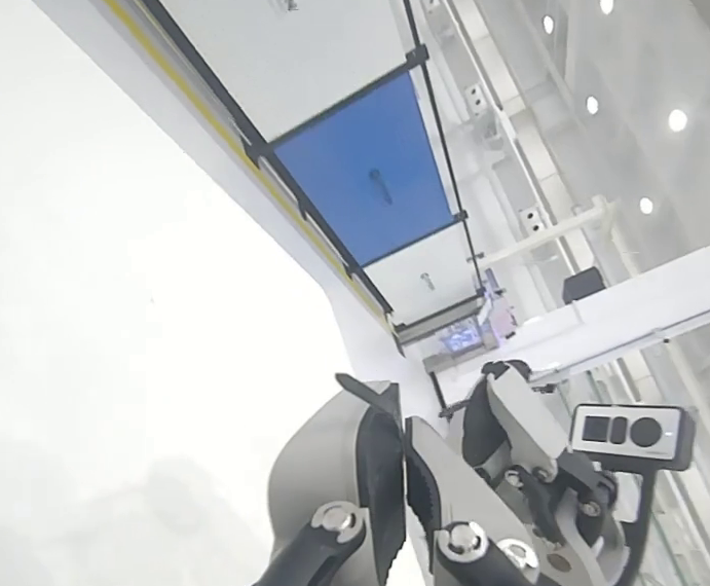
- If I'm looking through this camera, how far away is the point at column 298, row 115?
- Roughly 2.578m.
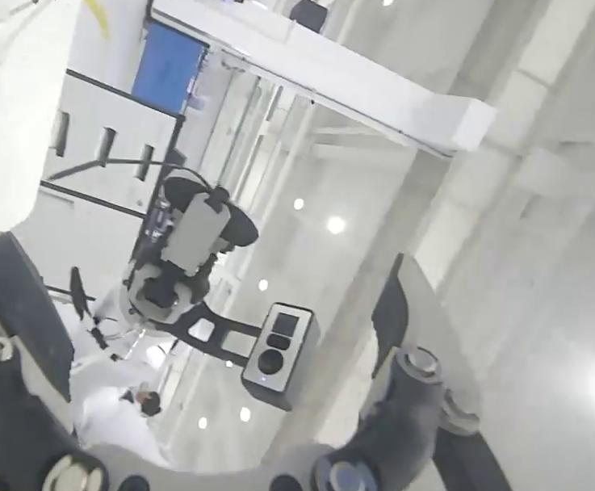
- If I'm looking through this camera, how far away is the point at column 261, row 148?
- Roughly 5.583m.
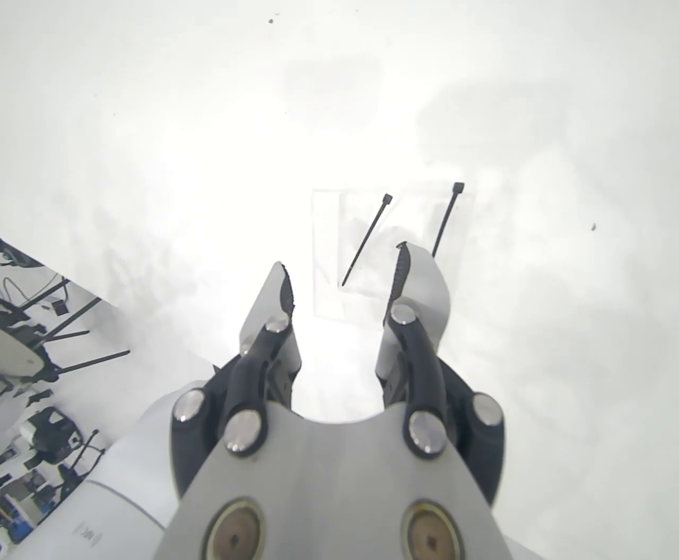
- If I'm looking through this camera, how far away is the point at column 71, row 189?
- Roughly 0.304m.
